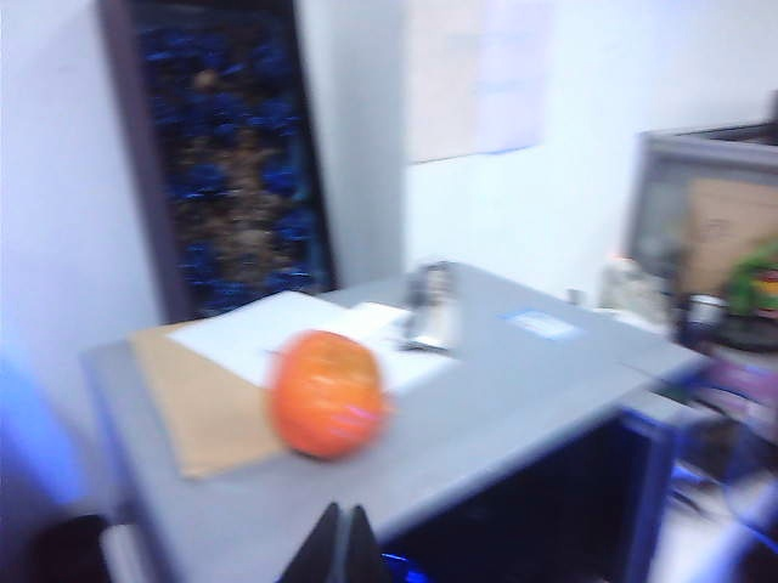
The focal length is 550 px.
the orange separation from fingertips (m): 0.222
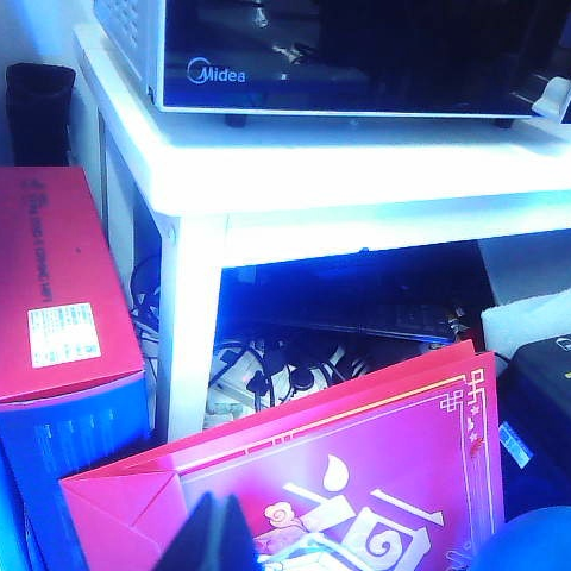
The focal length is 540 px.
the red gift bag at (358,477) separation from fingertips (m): 0.440
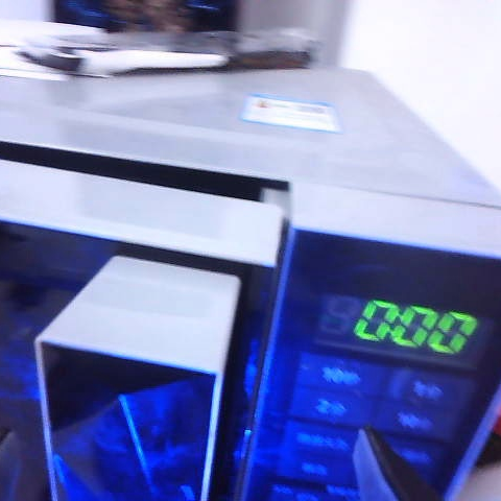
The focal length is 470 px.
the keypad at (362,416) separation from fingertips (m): 0.089
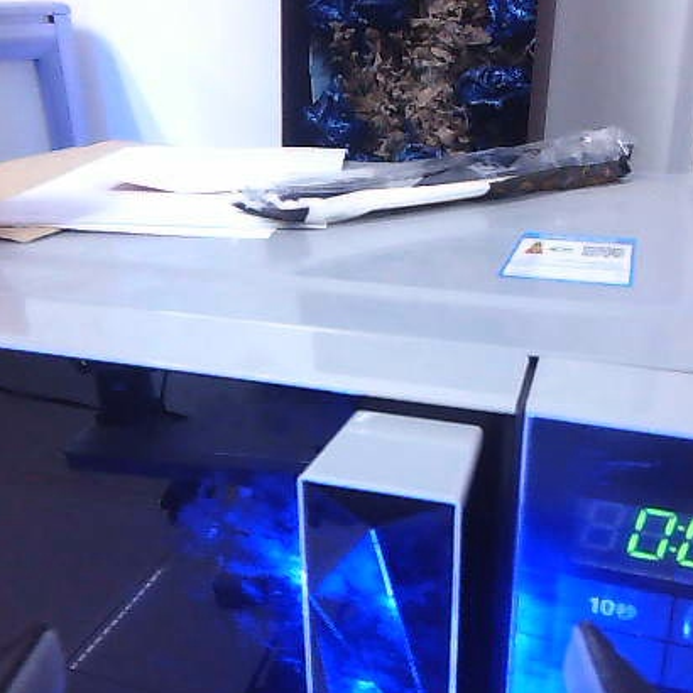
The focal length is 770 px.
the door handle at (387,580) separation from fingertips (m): 0.075
